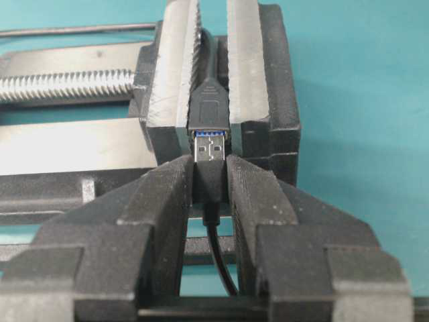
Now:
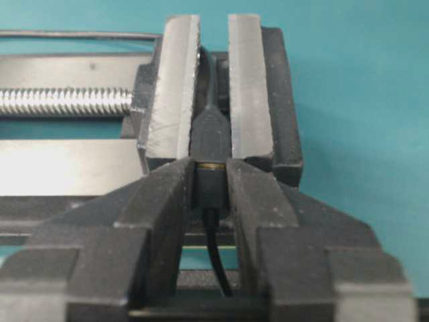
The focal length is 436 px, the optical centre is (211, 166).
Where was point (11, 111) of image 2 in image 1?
[22, 97]
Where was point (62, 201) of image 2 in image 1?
[71, 177]
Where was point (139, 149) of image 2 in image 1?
[141, 122]
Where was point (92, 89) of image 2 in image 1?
[97, 72]
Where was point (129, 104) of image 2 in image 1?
[132, 84]
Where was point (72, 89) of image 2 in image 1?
[78, 73]
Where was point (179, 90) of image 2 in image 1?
[179, 66]
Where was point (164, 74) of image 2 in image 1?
[164, 52]
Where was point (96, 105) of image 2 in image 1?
[102, 87]
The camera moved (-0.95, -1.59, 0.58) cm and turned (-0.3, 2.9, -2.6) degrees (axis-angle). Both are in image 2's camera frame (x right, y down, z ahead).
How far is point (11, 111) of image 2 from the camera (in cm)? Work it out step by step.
Same point in image 1: (22, 97)
Lens distortion: small
Without the rotation = (22, 97) rotated by (0.3, -2.9, 2.6) degrees = (-2, 84)
Shift in y = 84 - 111 = -27 px
Pixels from centre = 84 - 166 = -82 px
Depth = (focal length * move down - pixels from centre * move ahead) / shift = (436 * (-1.59) - (-82) * 0.58) / (-27) = (-693.24 - (-47.56)) / (-27) = -645.68 / (-27) = 23.9 cm
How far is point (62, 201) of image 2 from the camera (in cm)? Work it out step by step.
Same point in image 1: (71, 177)
Lens distortion: small
Without the rotation = (71, 177) rotated by (0.3, -2.9, 2.6) degrees = (46, 168)
Shift in y = 168 - 201 = -33 px
Pixels from centre = 168 - 166 = 2 px
Depth = (focal length * move down - pixels from centre * move ahead) / shift = (436 * (-1.59) - 2 * 0.58) / (-33) = (-693.24 - 1.16) / (-33) = -694.4 / (-33) = 21.0 cm
